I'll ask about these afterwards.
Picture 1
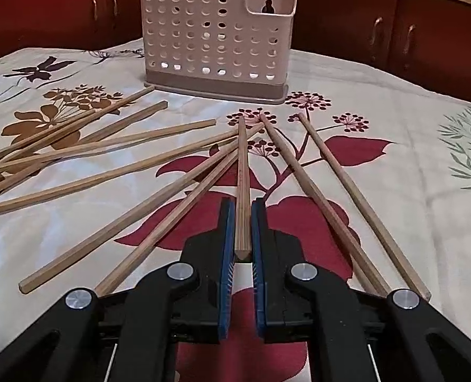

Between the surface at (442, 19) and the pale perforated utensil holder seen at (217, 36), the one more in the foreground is the pale perforated utensil holder seen at (217, 36).
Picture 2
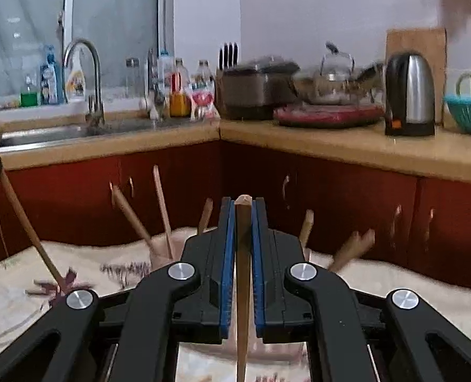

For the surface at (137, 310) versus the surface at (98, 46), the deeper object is the surface at (98, 46).
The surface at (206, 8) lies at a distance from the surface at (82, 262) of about sixty inches.
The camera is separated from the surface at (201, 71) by fifty-six inches.
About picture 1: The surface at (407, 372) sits two inches from the camera.
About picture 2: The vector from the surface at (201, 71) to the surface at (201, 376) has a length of fifty-two inches.
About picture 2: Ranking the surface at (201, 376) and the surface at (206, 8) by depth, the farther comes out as the surface at (206, 8).
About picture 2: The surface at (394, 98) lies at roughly twenty-nine inches from the camera.
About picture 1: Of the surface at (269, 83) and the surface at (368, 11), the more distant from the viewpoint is the surface at (368, 11).
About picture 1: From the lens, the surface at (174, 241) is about eight inches away.
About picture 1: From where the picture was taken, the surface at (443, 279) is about seven inches away.
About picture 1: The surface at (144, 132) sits twelve inches from the camera.
